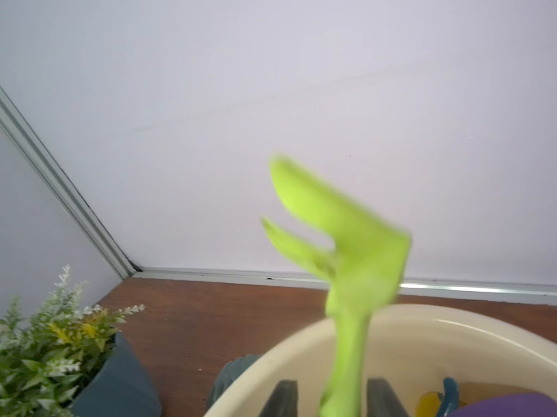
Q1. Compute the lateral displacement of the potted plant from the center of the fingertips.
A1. Left 0.235m

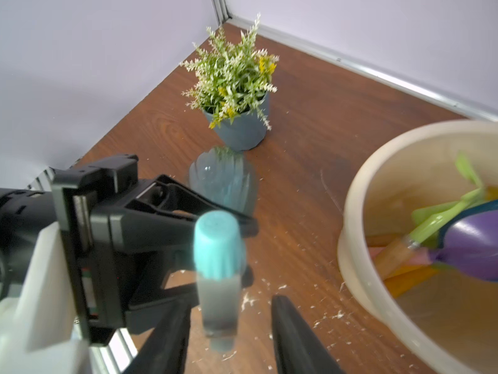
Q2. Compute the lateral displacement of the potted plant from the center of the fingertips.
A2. Right 0.014m

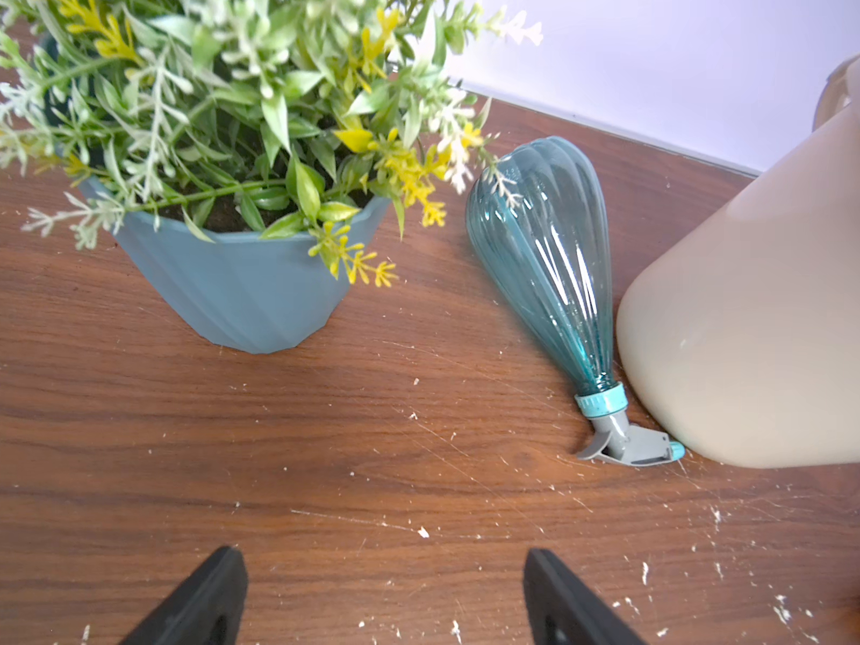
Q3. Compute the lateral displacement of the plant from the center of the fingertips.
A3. Left 0.028m

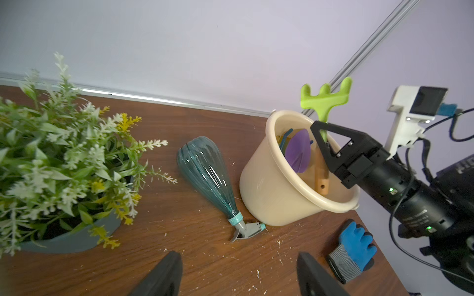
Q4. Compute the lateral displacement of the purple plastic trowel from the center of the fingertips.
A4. Right 0.139m

